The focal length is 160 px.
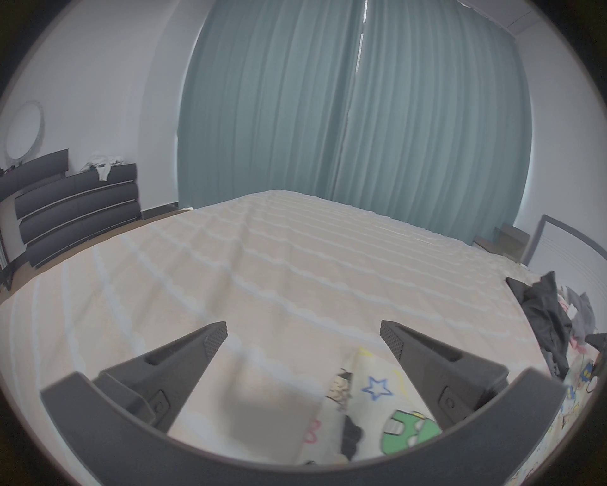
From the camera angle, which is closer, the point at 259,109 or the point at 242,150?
the point at 259,109

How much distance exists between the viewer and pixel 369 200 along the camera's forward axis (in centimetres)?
110.9

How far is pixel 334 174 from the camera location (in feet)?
3.58

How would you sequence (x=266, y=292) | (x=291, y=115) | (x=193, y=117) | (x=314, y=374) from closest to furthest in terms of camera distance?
(x=314, y=374) → (x=266, y=292) → (x=291, y=115) → (x=193, y=117)

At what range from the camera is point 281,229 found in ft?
1.36

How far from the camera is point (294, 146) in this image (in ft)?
3.60

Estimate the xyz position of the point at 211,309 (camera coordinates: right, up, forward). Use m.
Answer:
(-0.105, -0.076, 0.165)

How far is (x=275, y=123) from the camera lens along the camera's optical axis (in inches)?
41.96

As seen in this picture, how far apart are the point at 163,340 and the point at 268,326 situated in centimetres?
11.0

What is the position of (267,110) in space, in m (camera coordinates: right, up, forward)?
(-0.275, 1.023, 1.039)

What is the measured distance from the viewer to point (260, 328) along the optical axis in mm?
159

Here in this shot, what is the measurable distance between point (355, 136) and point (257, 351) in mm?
1238

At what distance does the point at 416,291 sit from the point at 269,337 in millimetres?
268

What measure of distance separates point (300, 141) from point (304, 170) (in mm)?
210

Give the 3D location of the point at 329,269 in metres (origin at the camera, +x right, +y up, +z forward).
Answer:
(0.047, -0.047, 0.287)

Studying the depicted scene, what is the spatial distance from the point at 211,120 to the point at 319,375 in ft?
6.04

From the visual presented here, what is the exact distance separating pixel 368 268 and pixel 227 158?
4.961 ft

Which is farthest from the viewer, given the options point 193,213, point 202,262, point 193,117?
point 193,117

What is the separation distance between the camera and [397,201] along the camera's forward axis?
3.446ft

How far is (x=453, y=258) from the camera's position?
1.486 ft

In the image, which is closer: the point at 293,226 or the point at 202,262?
the point at 202,262

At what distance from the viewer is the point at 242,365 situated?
0.392ft
